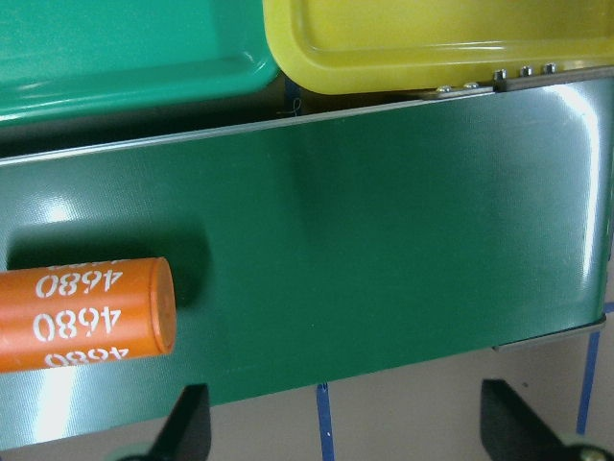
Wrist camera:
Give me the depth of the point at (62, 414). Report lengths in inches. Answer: Roughly 9.4 inches from the viewpoint.
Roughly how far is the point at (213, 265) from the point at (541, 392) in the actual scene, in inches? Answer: I get 12.8 inches.
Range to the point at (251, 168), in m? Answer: Close to 0.215 metres.
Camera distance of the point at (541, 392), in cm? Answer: The point at (541, 392) sits about 38.9 centimetres away.
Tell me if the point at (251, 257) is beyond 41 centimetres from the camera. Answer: No
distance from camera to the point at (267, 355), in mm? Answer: It's roughly 247 millimetres from the lens.
